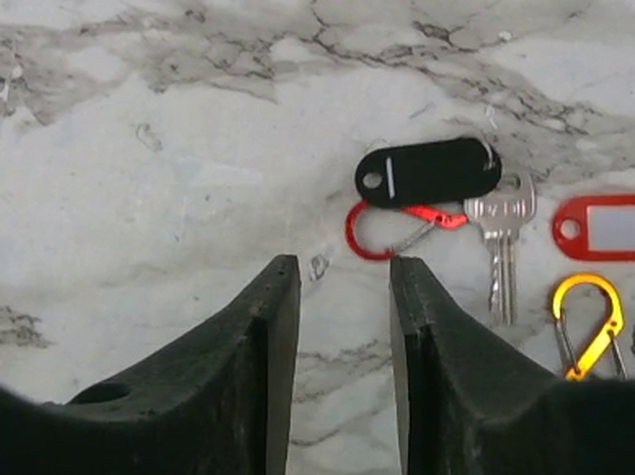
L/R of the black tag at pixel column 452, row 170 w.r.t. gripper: right
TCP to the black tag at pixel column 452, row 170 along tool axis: 0.06 m
